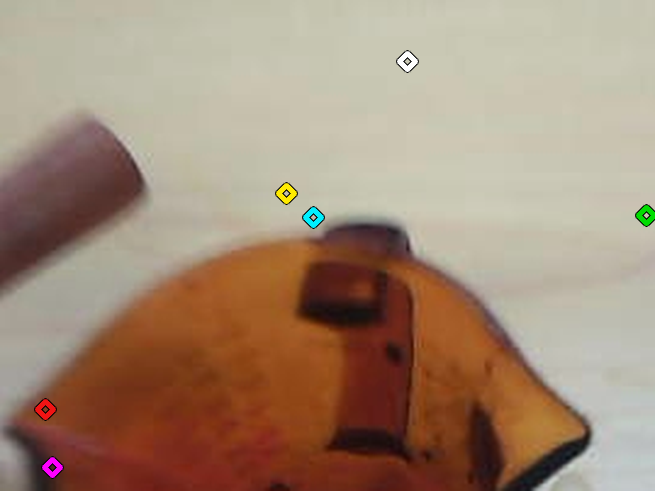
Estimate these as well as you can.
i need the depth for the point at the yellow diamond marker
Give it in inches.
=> Around 9.5 inches
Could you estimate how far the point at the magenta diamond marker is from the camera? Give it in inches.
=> Around 5.4 inches
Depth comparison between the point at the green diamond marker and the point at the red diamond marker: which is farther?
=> The point at the green diamond marker
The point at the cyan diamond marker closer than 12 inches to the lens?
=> Yes
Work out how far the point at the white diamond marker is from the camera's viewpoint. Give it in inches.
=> Around 10.4 inches
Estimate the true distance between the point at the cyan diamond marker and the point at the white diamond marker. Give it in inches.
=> Around 2.1 inches
